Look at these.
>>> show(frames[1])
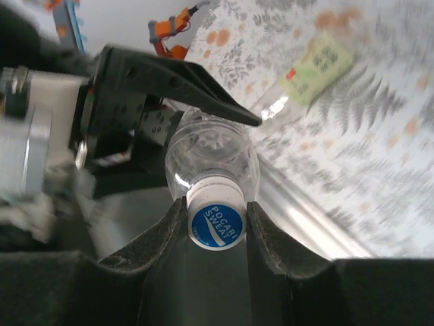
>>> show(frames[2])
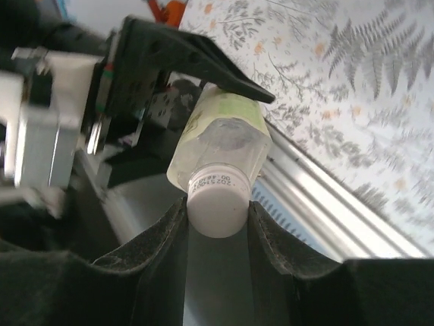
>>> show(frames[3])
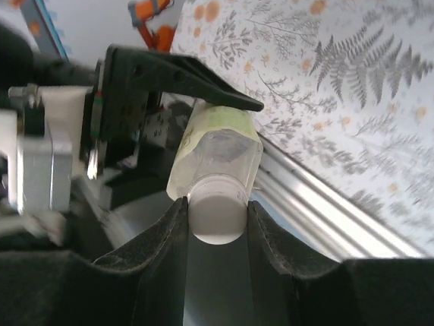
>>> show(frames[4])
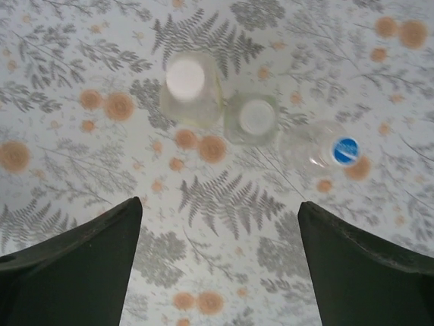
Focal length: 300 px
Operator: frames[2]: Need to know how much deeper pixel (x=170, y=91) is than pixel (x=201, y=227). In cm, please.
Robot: 11.6
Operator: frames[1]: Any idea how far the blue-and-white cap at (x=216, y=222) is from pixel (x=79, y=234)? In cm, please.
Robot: 113.4
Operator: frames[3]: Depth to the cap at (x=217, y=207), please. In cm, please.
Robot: 12.8
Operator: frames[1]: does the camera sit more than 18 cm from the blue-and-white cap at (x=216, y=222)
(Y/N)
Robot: N.
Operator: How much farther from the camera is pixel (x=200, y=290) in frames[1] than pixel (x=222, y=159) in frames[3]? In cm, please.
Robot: 45.2
